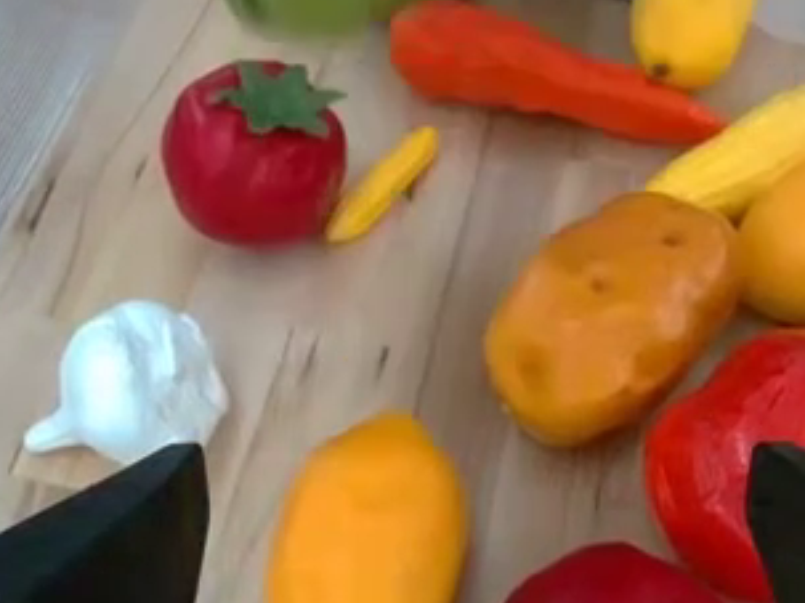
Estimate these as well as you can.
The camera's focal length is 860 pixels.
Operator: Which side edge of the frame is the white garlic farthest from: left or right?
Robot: right
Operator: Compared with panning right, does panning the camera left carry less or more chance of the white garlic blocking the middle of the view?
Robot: more
